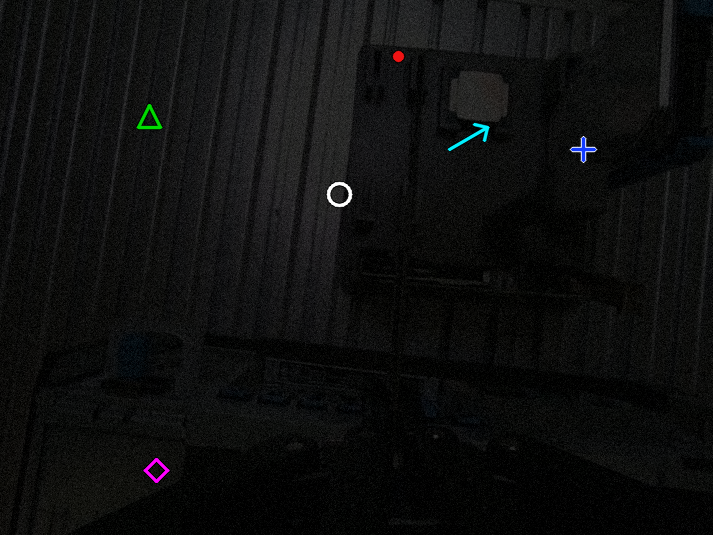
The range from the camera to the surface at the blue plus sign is 30.9 cm.
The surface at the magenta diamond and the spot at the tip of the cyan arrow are 34.3 cm apart.
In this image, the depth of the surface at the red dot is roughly 38.0 cm.
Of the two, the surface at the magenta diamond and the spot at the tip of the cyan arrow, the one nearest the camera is the surface at the magenta diamond.
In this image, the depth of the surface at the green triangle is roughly 37.9 cm.
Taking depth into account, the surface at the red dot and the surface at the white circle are 13.1 cm apart.
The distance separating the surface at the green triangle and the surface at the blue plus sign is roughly 35.1 cm.
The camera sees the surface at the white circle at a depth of 37.8 cm.
